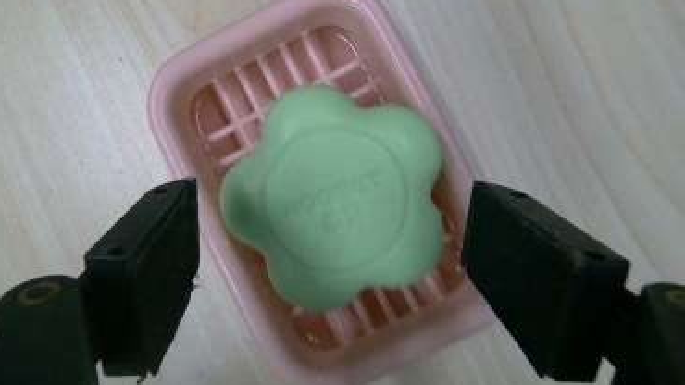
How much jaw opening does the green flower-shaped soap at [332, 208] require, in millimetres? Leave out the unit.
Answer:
58
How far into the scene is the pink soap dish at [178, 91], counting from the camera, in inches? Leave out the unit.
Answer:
5.1
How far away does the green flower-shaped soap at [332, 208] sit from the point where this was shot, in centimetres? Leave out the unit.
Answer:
10.6
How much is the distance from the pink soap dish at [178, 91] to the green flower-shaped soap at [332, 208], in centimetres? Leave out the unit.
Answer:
6.3
